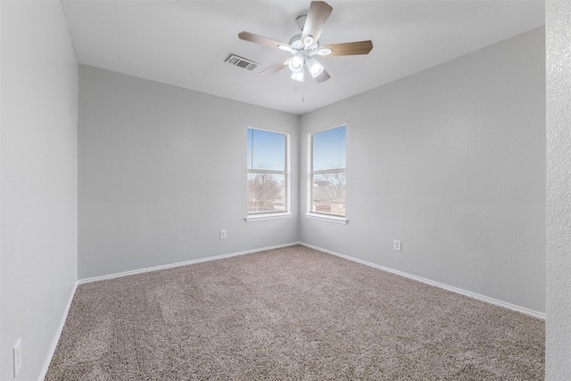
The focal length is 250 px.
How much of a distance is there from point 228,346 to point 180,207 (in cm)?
225

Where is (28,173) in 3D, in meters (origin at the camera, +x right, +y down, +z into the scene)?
(-1.31, -0.09, 1.27)

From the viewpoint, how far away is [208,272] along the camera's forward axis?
10.6 feet

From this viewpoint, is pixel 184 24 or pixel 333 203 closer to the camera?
pixel 184 24

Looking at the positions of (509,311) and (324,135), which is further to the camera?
(324,135)

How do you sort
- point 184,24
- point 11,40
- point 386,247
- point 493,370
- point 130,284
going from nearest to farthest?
point 11,40 < point 493,370 < point 184,24 < point 130,284 < point 386,247

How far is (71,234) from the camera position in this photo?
2.50 meters

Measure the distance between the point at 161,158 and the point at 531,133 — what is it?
4.02 m

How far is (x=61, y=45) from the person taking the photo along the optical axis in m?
1.96

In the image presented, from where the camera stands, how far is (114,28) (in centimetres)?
221

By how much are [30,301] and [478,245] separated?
11.5 ft

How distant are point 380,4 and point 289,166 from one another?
3.06m

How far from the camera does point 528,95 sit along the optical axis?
220 cm

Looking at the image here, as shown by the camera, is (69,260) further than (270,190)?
No

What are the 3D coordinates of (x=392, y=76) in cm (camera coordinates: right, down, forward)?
(133, -142, 310)

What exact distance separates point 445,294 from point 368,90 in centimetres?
273

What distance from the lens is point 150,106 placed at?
3.28 meters

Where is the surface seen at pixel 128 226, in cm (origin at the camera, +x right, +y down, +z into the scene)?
(-198, 45, 314)

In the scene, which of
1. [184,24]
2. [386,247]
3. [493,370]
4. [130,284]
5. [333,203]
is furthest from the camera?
[333,203]

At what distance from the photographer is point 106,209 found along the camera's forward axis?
299 centimetres

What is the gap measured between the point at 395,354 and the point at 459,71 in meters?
2.77

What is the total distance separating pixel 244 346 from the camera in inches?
68.9

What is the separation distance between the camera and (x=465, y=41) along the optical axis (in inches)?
93.1
